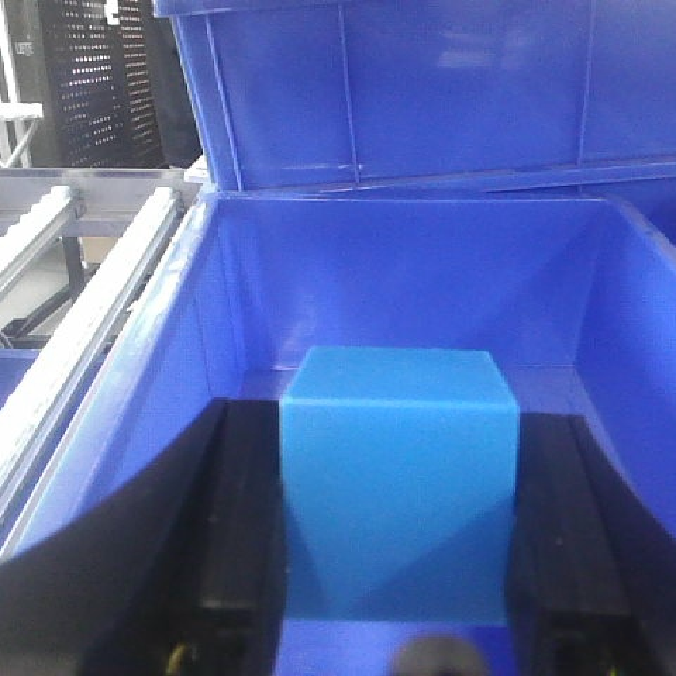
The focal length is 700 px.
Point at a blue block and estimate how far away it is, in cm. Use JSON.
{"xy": [397, 486], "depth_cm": 10.3}
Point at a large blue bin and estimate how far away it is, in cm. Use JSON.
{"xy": [409, 282], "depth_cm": 59.3}
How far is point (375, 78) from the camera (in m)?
0.545
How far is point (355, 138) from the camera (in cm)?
56.8
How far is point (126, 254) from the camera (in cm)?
81.8
